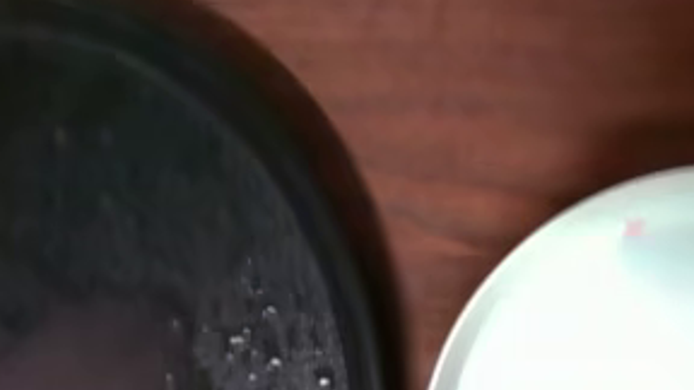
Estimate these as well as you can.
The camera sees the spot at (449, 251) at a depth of 0.281m.
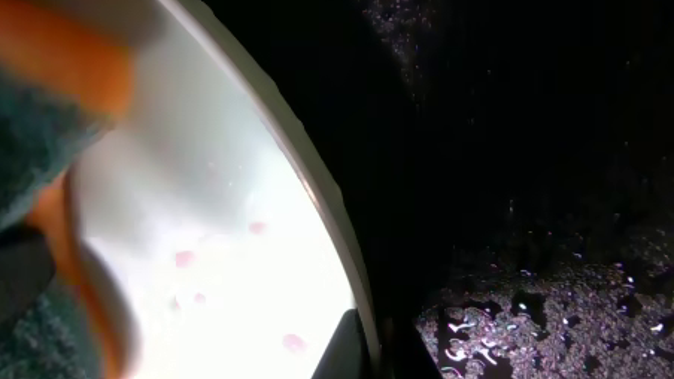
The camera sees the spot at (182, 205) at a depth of 0.103m.
